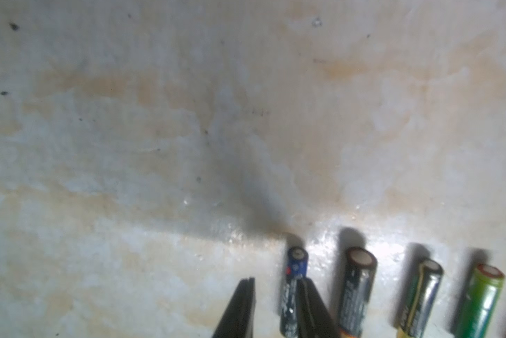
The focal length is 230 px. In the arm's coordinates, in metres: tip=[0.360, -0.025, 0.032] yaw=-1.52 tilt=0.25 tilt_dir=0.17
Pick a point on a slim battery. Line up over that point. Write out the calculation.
Slim battery: at (423, 290)
Spot straight below the gripper: (282, 269)
Gap right in the image: about 0.063 m
Gap up in the image: about -0.007 m
Image right, in the arm's axes = (cos(yaw), sin(yaw)) = (cos(-1.52), sin(-1.52)) = (0.051, -0.999)
Image up, in the arm's axes = (-sin(yaw), cos(yaw)) = (0.999, 0.051)
Move = gap right * image right + gap up * image up = 0.063 * (0.051, -0.999) + (-0.007) * (0.999, 0.051) = (-0.004, -0.063) m
Target = tip + move = (0.360, -0.025) + (-0.004, -0.063) = (0.356, -0.088) m
Distance to move = sqrt((-0.004)^2 + (-0.063)^2) = 0.063 m
Already lined up (within 0.02 m)? 0.063 >= 0.02, so no
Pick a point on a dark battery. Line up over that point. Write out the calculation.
Dark battery: at (360, 260)
Spot straight below the gripper: (282, 269)
Gap right in the image: about 0.034 m
Gap up in the image: about 0.007 m
Image right, in the arm's axes = (cos(yaw), sin(yaw)) = (cos(-1.52), sin(-1.52)) = (0.051, -0.999)
Image up, in the arm's axes = (-sin(yaw), cos(yaw)) = (0.999, 0.051)
Move = gap right * image right + gap up * image up = 0.034 * (0.051, -0.999) + 0.007 * (0.999, 0.051) = (0.009, -0.034) m
Target = tip + move = (0.360, -0.025) + (0.009, -0.034) = (0.369, -0.059) m
Distance to move = sqrt(0.009^2 + (-0.034)^2) = 0.035 m
Already lined up (within 0.02 m)? 0.035 >= 0.02, so no
